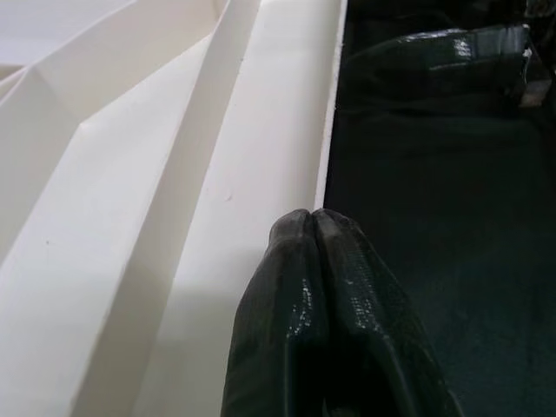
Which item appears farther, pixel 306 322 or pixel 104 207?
pixel 104 207

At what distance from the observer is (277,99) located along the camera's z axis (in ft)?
0.59

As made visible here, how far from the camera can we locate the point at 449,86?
0.503 feet

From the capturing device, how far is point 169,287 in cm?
12.9

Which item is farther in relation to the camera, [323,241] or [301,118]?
[301,118]

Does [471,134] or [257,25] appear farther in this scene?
[257,25]

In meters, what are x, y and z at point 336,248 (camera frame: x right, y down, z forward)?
(0.010, 0.007, 0.068)

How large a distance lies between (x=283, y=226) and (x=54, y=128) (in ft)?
0.48

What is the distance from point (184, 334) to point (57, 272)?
63 mm

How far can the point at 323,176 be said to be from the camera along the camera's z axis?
13.0 centimetres

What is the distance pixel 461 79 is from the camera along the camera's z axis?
15.4 cm

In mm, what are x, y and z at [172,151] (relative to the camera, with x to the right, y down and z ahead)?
(-43, -24, 140)

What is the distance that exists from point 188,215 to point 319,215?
0.245ft

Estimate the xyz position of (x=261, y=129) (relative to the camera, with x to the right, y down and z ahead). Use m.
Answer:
(-0.010, -0.039, 0.170)

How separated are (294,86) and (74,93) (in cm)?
11.0

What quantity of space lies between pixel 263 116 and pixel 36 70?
0.11 metres

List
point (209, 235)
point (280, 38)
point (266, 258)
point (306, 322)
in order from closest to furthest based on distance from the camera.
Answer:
point (306, 322) → point (266, 258) → point (209, 235) → point (280, 38)

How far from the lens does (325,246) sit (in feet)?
0.23

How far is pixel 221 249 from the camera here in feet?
0.45

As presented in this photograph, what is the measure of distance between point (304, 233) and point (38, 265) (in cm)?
12.2

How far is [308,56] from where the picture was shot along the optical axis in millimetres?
192

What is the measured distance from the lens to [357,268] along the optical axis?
0.06 metres

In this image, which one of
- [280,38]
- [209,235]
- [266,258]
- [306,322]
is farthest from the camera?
[280,38]
